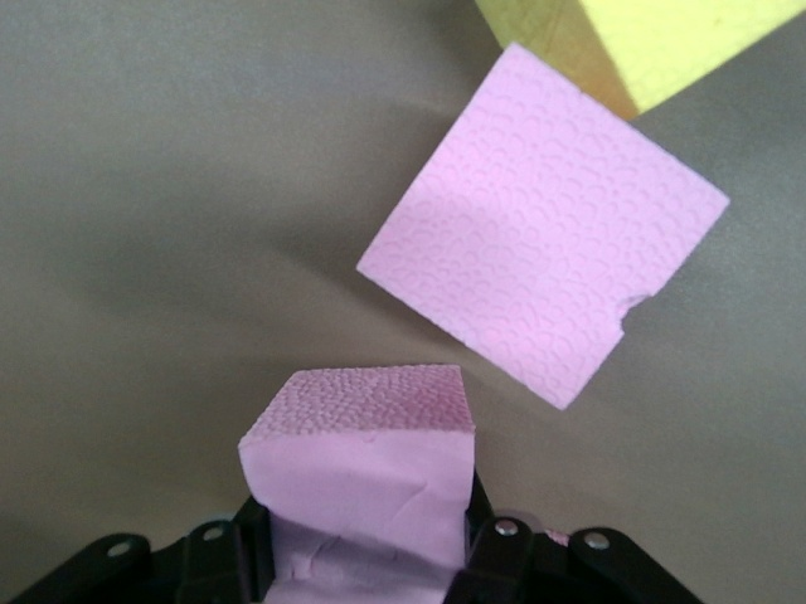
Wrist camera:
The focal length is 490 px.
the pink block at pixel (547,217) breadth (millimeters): 57
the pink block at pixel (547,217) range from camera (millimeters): 108
